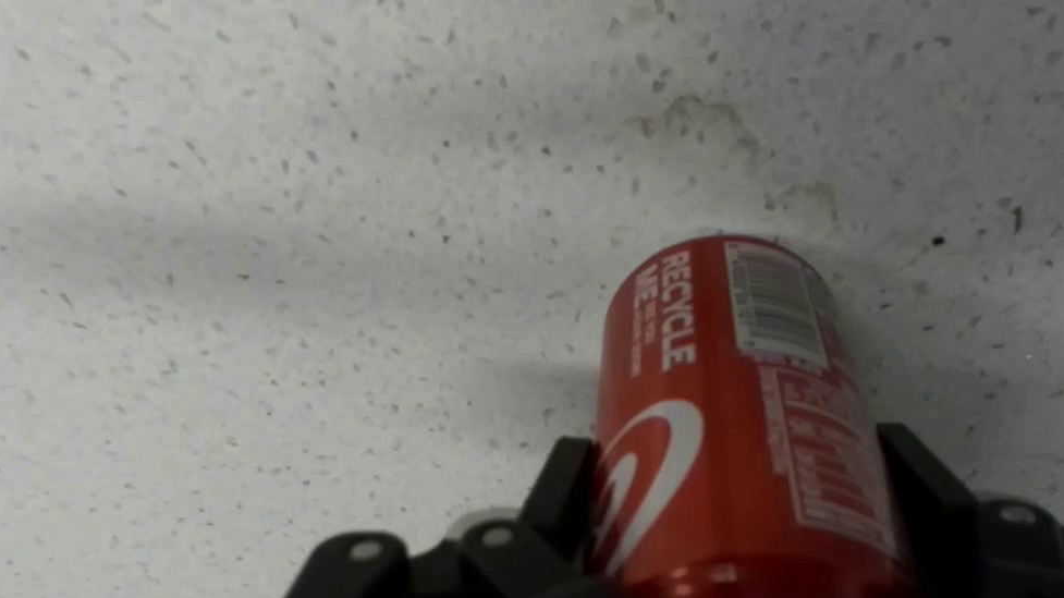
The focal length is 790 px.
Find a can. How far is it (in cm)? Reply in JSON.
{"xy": [748, 542], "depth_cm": 11.8}
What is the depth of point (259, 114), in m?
0.184
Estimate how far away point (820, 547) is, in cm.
11.8
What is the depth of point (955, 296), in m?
0.191
